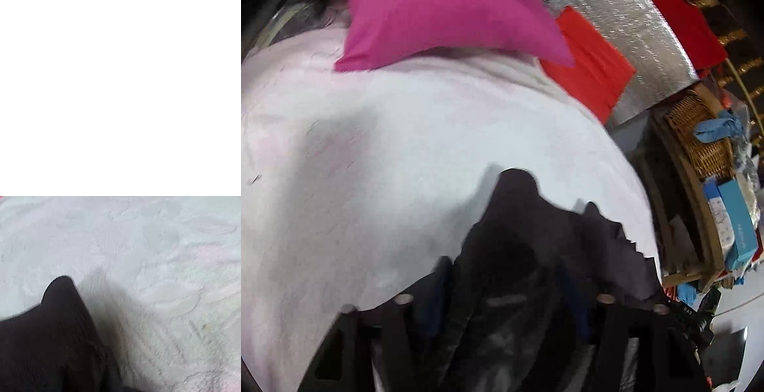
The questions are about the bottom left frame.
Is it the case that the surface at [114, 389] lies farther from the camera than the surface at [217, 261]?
no

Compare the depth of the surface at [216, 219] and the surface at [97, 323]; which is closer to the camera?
surface at [97, 323]

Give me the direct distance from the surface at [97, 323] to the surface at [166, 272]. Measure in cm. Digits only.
8.1

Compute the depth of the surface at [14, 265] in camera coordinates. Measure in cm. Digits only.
25.6

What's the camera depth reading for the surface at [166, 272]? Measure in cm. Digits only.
19.1

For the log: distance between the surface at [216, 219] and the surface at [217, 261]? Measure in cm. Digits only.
7.1

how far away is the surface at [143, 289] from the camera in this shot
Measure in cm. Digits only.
18.6

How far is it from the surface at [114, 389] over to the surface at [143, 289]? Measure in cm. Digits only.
10.9

